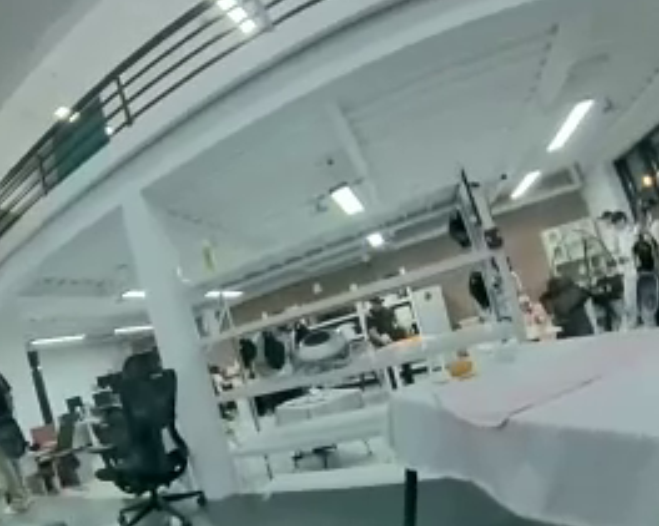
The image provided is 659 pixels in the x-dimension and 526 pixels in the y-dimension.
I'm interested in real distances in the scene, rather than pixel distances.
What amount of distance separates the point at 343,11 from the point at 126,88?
1964 mm

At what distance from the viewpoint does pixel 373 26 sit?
2309 mm

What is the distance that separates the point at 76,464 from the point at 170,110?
4.34 m

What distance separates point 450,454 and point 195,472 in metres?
2.11

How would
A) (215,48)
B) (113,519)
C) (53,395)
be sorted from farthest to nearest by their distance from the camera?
1. (53,395)
2. (215,48)
3. (113,519)

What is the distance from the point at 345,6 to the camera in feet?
7.41

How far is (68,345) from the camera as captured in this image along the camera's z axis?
453.3cm

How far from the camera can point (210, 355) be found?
2716 mm

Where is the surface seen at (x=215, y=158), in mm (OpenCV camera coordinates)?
(-798, -797, 2705)

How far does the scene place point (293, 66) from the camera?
240.8cm

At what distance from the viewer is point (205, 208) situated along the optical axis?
4.03 meters

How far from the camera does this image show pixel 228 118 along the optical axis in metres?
2.49

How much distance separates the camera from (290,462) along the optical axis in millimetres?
3332

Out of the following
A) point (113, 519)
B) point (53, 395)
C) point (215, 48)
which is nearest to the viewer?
point (113, 519)

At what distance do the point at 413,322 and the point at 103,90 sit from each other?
221.03 inches

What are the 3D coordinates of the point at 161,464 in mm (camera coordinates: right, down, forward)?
(-994, 1250, 1924)

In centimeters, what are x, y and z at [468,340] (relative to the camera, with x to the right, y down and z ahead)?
(79.5, 41.1, 215.9)

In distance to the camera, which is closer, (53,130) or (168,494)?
(168,494)

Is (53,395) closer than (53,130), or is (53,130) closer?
(53,130)

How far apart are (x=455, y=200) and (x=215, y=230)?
303.8cm

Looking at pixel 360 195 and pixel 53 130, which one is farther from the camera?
pixel 360 195

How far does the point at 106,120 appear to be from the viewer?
2.97 metres

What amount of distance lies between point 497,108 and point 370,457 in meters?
3.63
